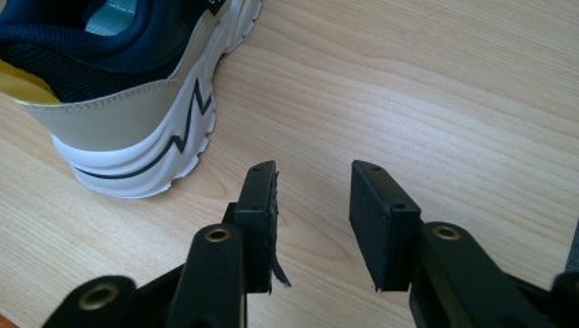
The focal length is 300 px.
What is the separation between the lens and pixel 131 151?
0.484ft

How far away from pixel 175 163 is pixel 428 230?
0.139m

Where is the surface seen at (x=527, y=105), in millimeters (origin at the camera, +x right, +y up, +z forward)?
(147, 36, 181)

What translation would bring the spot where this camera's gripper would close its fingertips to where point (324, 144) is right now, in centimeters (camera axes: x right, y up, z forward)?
(1.3, 1.9, 7.1)

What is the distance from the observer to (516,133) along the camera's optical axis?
0.579 feet

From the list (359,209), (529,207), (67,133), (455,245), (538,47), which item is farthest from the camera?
(538,47)

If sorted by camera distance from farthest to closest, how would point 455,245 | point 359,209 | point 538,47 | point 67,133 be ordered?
1. point 538,47
2. point 67,133
3. point 359,209
4. point 455,245

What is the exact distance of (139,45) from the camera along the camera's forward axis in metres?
0.122

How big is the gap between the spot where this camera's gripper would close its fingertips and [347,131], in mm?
82

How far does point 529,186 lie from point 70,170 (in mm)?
280

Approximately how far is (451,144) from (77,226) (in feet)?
0.766

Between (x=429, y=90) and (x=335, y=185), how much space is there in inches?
3.40

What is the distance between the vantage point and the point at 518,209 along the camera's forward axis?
0.165m

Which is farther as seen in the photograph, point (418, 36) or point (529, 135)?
point (418, 36)

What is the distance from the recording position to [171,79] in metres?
0.146

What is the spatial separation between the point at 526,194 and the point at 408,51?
112mm

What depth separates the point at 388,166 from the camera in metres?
0.177

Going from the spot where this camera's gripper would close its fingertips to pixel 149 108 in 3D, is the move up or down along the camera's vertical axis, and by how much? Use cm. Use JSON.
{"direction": "up", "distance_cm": 3.3}

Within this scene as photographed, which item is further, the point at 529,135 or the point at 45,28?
the point at 529,135

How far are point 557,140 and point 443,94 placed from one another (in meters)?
0.069

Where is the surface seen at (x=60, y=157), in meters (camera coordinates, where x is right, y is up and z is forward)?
(-0.151, 0.004, 0.194)

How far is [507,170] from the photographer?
17.1 cm

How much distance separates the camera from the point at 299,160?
0.598ft

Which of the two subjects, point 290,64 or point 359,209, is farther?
point 290,64

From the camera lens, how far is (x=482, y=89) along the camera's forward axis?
0.186 meters

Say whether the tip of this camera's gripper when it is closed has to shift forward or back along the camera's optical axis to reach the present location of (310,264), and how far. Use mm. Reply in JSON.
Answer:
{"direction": "forward", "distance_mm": 53}

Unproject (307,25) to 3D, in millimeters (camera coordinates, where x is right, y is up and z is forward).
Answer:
(13, 97, 208)
